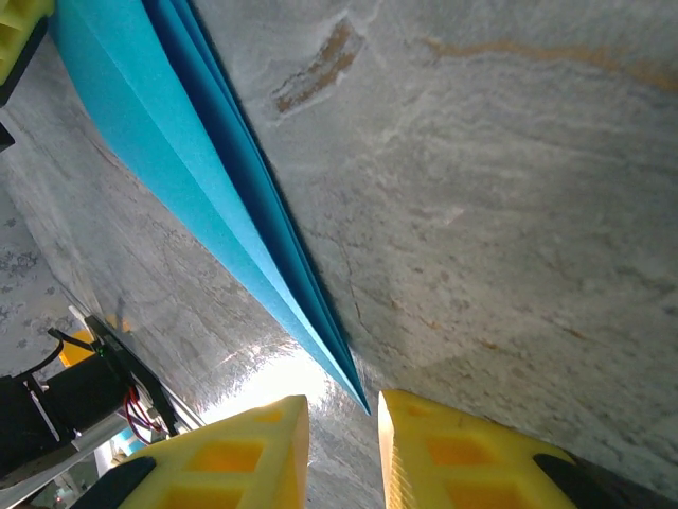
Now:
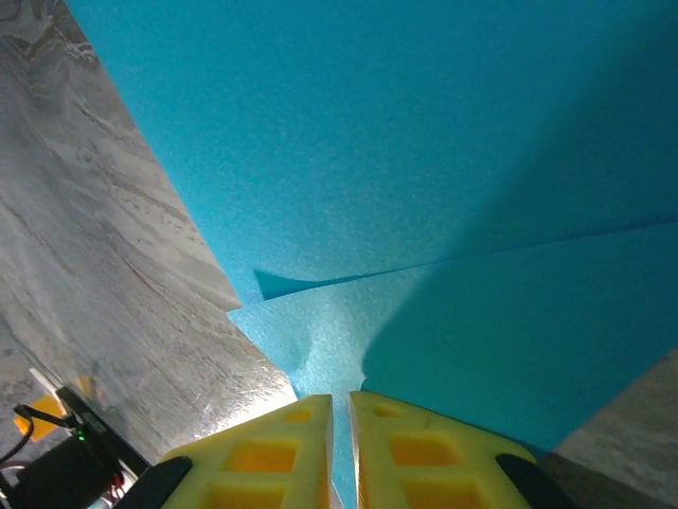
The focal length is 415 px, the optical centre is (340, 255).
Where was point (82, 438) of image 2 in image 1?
[102, 355]
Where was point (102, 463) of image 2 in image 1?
[118, 377]
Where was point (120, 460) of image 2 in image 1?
[133, 374]
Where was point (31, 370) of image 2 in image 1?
[70, 308]
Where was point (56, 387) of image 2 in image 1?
[85, 316]
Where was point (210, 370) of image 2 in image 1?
[159, 235]
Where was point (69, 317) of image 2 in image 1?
[77, 231]
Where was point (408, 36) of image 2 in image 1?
out of view
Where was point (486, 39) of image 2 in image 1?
out of view
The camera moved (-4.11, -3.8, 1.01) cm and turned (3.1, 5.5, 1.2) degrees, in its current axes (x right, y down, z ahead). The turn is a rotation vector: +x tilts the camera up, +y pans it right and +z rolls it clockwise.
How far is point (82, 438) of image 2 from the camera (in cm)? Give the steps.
In image 1: (102, 355)
Lens distortion: small
Without the rotation = (102, 355) rotated by (-3.1, -5.5, -1.2) degrees = (44, 392)
Parallax in y = 392 - 438 = -46 px
Pixels from centre = 392 - 255 = 137 px
Depth = (focal length * move down - pixels from centre * move ahead) / parallax = (415 * (-3.8) - 137 * 1.01) / (-46) = (-1577 - 138.37) / (-46) = -1715.37 / (-46) = 37.3 cm
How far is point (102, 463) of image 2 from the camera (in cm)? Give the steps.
In image 1: (118, 377)
Lens distortion: small
Without the rotation = (118, 377) rotated by (-3.1, -5.5, -1.2) degrees = (62, 415)
Parallax in y = 415 - 463 = -48 px
Pixels from centre = 415 - 255 = 160 px
Depth = (focal length * move down - pixels from centre * move ahead) / parallax = (415 * (-3.8) - 160 * 1.01) / (-48) = (-1577 - 161.6) / (-48) = -1738.6 / (-48) = 36.2 cm
